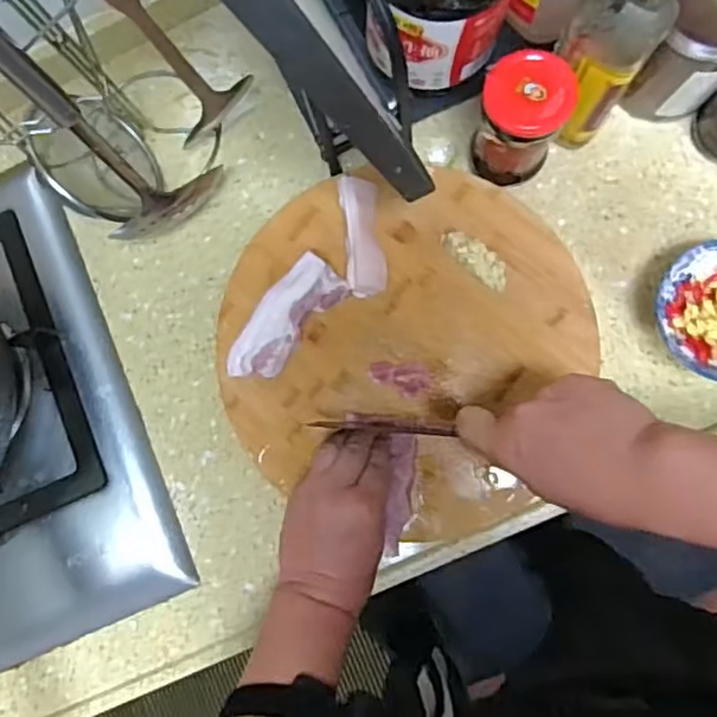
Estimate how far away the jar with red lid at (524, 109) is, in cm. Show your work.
Opposite edges: (542, 49), (501, 186)
Actual size ≈ 11.5 cm
Size in the image = √((542 - 501)² + (186 - 49)²) = 143 px
Focal length ≈ 690 px
Distance from the camera = focal length × actual size / size in the image = 690 × 11.5 / 143 = 55.5 cm
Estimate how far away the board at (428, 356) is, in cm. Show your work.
Opposite edges: (216, 356), (602, 356)
Actual size ≈ 33.8 cm
Size in the image = 602 - 216 = 386 px
Distance from the camera = focal length × actual size / size in the image = 690 × 33.8 / 386 = 60.4 cm
